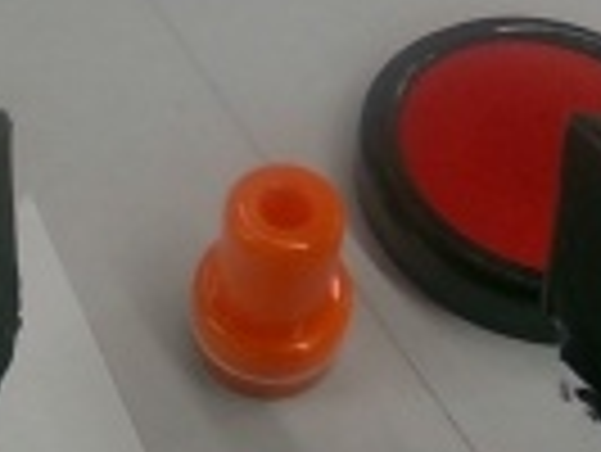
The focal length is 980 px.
Seen from the camera, which is farther off, point [576, 70] or the stamp at [273, 277]? Tell me briefly. The farther one is point [576, 70].
Is it point [323, 124] or point [431, 413] that's closer to the camera? Tell me briefly. Point [431, 413] is closest.
What's the length of the vector from point [431, 413] to the stamp at [273, 277]? [m] Tell me briefly. Somewhere around 0.041 m.
How far from the camera would you say point [467, 124] is? [m] Tell me briefly. Its depth is about 0.189 m.
Estimate the camera's range to point [309, 232]. [m] Tell me briefly. Maybe 0.142 m.
What's the depth of point [562, 404] in this frame? [m] Tell me briefly. I'd say 0.172 m.
Camera-to-point [300, 413] range? [m] Tell me briefly. It's roughly 0.166 m from the lens.
Between point [323, 124] and point [467, 124], what's the distance? [m] Tell me briefly. About 0.030 m apart.
